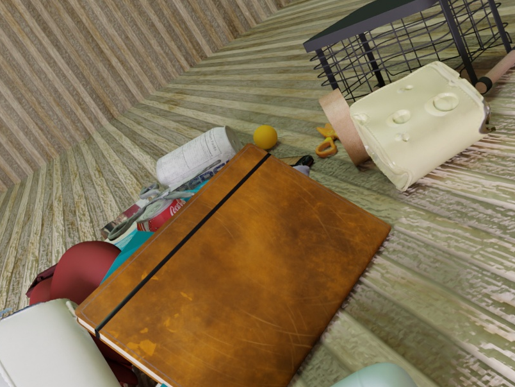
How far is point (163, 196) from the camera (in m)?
0.632
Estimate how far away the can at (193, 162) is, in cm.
97.6
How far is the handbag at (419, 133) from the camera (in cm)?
61.6
